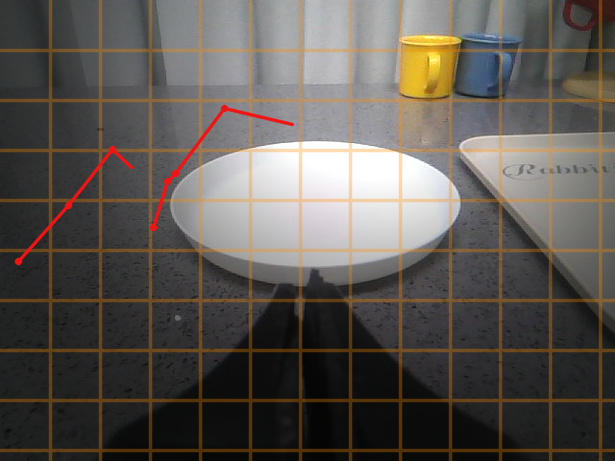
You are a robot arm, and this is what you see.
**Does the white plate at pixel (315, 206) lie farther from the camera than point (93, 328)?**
yes

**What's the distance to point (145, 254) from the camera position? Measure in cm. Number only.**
27.6

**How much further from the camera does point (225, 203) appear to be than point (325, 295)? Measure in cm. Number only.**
22.2

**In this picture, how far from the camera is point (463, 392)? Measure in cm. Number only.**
18.2

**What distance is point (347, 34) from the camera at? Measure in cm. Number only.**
66.1

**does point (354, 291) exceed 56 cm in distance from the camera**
no

